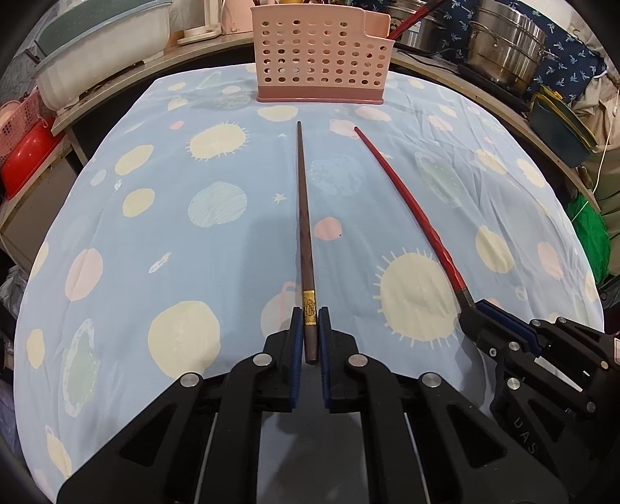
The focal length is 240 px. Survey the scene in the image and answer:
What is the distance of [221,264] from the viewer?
0.467ft

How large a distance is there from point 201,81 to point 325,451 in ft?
1.68

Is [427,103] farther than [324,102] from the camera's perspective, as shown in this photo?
Yes

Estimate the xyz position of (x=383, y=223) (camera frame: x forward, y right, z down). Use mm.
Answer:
(167, 53, -20)

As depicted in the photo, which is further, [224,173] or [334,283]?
[224,173]

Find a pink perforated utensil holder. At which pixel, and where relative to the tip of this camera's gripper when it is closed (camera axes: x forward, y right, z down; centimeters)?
[319,58], offset (9.9, 1.2, -28.0)

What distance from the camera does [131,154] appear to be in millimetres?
207

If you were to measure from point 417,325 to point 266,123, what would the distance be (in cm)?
24.7

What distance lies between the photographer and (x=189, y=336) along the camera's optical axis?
115 mm

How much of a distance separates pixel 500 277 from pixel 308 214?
163 millimetres

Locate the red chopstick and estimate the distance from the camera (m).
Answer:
[414,208], 0.175 m

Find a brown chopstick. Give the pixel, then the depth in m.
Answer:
(304, 216), 0.165 m

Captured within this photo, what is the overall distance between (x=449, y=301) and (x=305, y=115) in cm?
24.7

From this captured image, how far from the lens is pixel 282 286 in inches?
5.42

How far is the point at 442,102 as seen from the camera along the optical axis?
1.064ft

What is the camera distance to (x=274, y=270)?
0.469 feet

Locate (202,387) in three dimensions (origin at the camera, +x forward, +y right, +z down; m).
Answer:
(0.062, -0.035, 0.044)

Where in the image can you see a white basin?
[104,54]

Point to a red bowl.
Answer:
(27, 159)

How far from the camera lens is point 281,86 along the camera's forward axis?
10.41 inches

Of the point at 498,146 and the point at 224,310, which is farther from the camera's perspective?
the point at 498,146

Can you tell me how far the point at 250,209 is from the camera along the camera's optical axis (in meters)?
0.17
